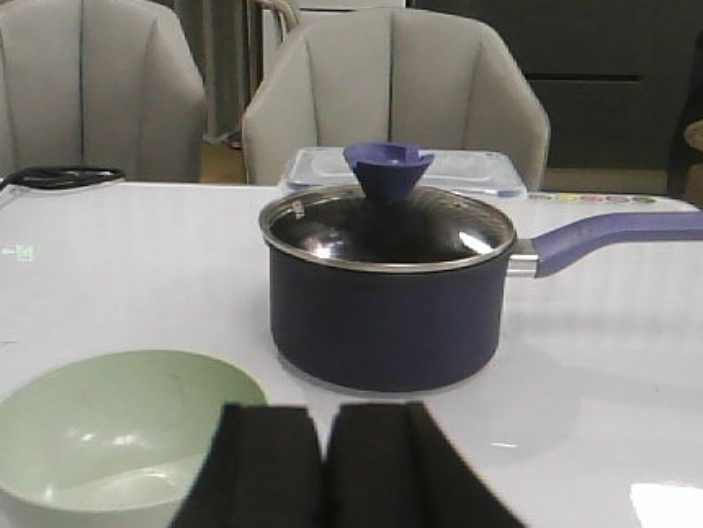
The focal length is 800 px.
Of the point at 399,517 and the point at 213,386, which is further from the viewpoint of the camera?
the point at 213,386

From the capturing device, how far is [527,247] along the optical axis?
0.554m

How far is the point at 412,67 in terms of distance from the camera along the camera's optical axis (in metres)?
1.352

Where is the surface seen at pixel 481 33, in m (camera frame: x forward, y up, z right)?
(1.342, 0.382, 0.215)

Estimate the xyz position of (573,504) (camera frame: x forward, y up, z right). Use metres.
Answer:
(0.426, -0.123, 0.113)

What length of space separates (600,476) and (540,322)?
7.32 inches

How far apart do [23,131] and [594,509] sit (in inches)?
53.94

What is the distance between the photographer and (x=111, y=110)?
5.009 ft

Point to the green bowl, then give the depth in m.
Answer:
[113, 450], 0.450 m

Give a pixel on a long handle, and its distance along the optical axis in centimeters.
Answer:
(658, 234), 53.9 centimeters

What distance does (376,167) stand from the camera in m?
0.520

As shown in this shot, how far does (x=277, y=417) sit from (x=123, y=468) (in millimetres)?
364

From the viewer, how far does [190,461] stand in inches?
17.50

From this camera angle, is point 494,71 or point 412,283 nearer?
point 412,283

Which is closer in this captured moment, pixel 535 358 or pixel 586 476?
pixel 586 476

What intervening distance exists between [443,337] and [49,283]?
0.346 metres

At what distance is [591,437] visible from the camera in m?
0.484

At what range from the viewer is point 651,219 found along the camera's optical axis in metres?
0.544

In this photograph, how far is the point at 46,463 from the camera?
1.381ft
